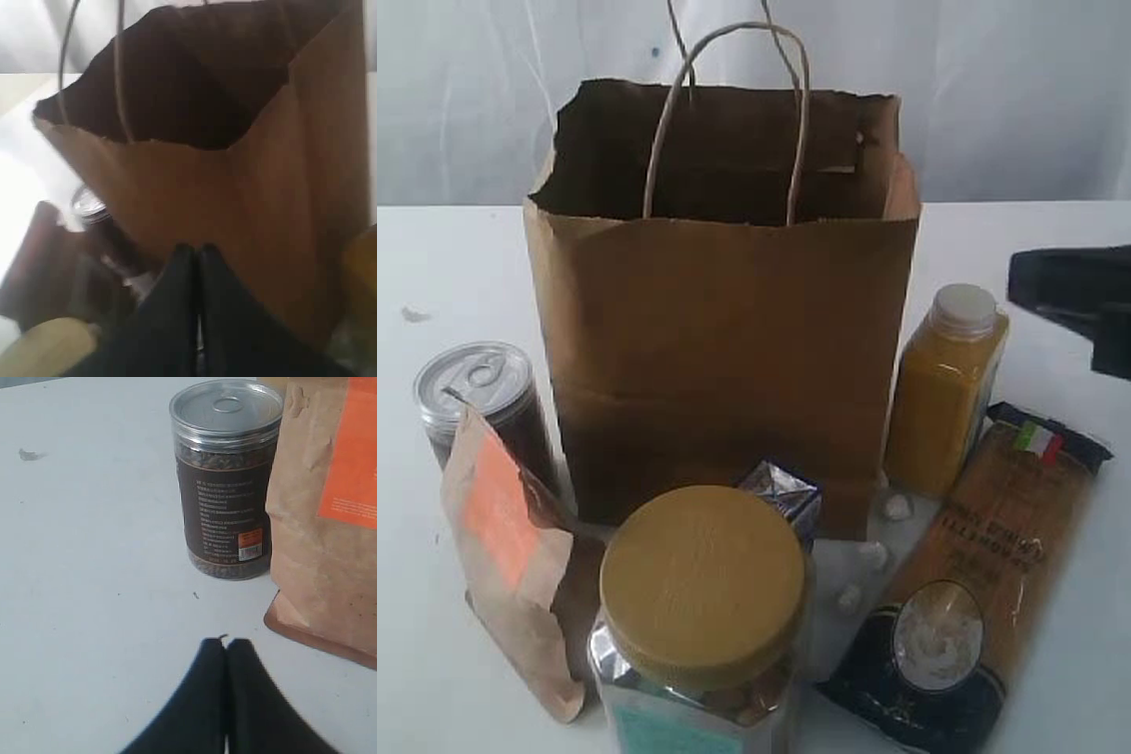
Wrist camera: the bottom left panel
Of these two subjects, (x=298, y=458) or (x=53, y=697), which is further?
(x=53, y=697)

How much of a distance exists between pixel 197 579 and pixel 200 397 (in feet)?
0.41

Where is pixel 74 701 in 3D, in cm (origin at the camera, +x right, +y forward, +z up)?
(-6.4, 26.8, -7.7)

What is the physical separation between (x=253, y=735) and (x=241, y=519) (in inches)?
8.80

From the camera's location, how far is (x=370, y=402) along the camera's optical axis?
20.0cm

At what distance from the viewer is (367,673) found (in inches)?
10.24

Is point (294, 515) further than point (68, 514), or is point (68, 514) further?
point (68, 514)

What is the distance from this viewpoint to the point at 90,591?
33.5cm

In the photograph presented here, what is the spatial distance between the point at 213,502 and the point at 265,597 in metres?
0.08

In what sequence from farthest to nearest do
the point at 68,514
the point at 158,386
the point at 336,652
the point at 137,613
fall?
the point at 158,386 → the point at 68,514 → the point at 137,613 → the point at 336,652

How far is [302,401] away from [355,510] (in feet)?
0.19

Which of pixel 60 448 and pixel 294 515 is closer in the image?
pixel 294 515

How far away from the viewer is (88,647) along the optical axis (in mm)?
297

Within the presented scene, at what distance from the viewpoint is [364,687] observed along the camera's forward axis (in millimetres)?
253

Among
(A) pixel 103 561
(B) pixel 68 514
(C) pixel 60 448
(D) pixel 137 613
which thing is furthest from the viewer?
(C) pixel 60 448

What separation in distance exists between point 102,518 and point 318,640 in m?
0.22

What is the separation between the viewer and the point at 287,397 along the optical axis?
0.727ft

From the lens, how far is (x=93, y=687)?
274mm

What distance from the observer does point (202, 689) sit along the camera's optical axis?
0.09 metres

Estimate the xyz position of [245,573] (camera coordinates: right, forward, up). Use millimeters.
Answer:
(41, 323, -6)

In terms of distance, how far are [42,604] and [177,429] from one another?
0.16 metres

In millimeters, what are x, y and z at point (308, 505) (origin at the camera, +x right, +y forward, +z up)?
(61, 227, 30)

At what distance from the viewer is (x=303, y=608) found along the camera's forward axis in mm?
264
